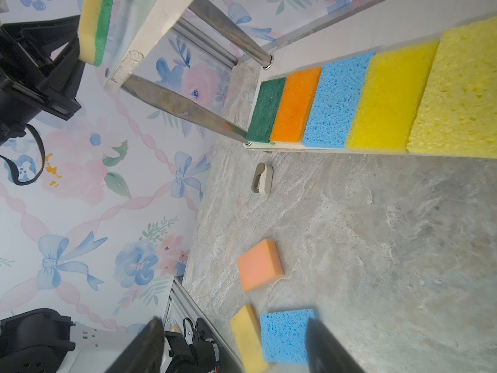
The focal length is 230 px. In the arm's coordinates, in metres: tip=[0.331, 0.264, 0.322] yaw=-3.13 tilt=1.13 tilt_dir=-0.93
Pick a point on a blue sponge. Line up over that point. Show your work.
Blue sponge: at (342, 80)
Going straight down, the gripper lands at: (424, 304)
Gap right in the image ≈ -0.010 m
Gap up in the image ≈ 0.282 m
Image right, in the arm's axes = (cos(yaw), sin(yaw)) = (cos(-3.13), sin(-3.13)) = (-1.000, -0.012)
Image up, in the arm's axes = (-sin(yaw), cos(yaw)) = (0.012, -1.000)
Move = gap right * image right + gap up * image up = -0.010 * (-1.000, -0.012) + 0.282 * (0.012, -1.000) = (0.013, -0.282) m
New position = tip + move = (0.331, 0.264) + (0.013, -0.282) = (0.344, -0.018) m
Length of the move = sqrt(0.013^2 + (-0.282)^2) = 0.282 m
Lined up already (within 0.02 m)? 0.282 >= 0.02, so no
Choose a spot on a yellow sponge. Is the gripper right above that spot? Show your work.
Yellow sponge: at (245, 325)
Going straight down, the gripper lands at: (424, 304)
Gap right in the image ≈ -0.316 m
Gap up in the image ≈ -0.047 m
Image right, in the arm's axes = (cos(yaw), sin(yaw)) = (cos(-3.13), sin(-3.13)) = (-1.000, -0.012)
Image up, in the arm's axes = (-sin(yaw), cos(yaw)) = (0.012, -1.000)
Move = gap right * image right + gap up * image up = -0.316 * (-1.000, -0.012) + (-0.047) * (0.012, -1.000) = (0.315, 0.051) m
New position = tip + move = (0.331, 0.264) + (0.315, 0.051) = (0.646, 0.315) m
Length of the move = sqrt(0.315^2 + 0.051^2) = 0.319 m
Lined up (within 0.02 m)? 0.319 >= 0.02, so no
